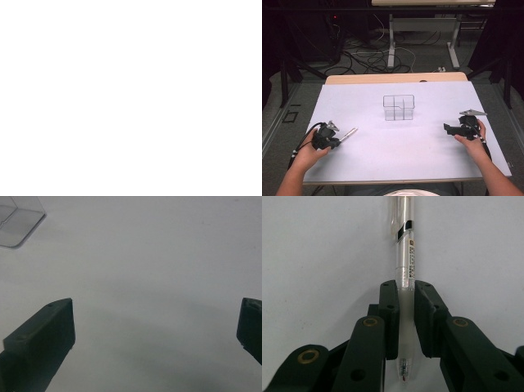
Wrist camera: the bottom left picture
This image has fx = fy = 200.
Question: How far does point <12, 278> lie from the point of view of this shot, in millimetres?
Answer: ~181 millimetres.

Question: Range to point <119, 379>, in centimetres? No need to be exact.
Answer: ~12 centimetres.

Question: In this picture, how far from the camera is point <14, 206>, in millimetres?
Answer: ~234 millimetres.

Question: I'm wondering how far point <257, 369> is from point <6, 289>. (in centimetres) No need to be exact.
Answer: ~20 centimetres.

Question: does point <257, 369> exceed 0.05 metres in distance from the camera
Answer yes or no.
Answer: Yes.

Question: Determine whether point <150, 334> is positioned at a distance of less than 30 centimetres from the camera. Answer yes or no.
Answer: Yes.

